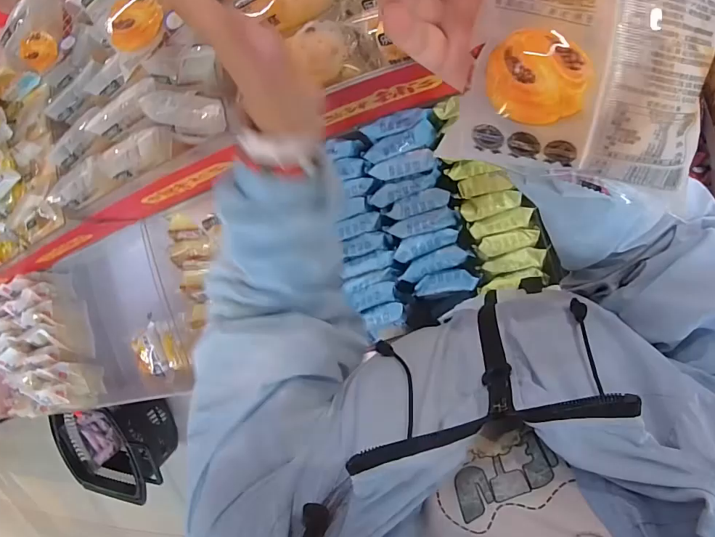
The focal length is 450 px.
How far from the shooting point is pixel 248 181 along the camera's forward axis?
0.288 meters

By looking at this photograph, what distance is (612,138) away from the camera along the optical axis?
136 mm

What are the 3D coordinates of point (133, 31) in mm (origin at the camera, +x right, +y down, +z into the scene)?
(-245, -229, 373)

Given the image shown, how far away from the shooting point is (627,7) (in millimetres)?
102

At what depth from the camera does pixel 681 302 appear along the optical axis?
198 mm

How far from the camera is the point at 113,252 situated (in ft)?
2.735

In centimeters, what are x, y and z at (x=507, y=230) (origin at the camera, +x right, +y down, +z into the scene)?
(18.3, -4.6, 52.8)

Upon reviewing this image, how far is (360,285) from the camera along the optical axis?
0.592 m

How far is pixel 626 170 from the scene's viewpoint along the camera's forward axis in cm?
14.6

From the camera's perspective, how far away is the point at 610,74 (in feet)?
0.388

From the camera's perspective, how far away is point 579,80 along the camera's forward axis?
0.124m

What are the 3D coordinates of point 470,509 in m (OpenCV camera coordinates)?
(0.049, 0.119, 0.191)
